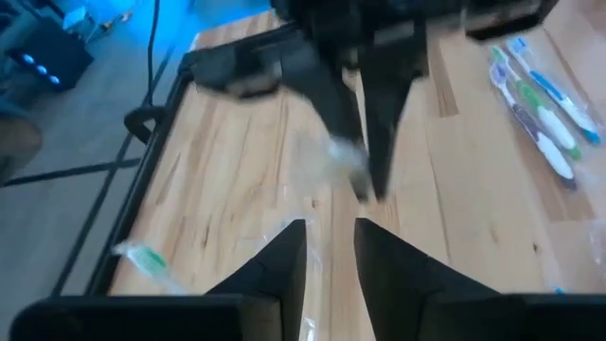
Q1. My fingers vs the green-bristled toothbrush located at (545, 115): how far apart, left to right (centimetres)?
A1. For the green-bristled toothbrush located at (545, 115): 26.1cm to the right.

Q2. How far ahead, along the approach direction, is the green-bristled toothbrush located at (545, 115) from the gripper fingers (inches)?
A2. 9.8in along the approach axis.

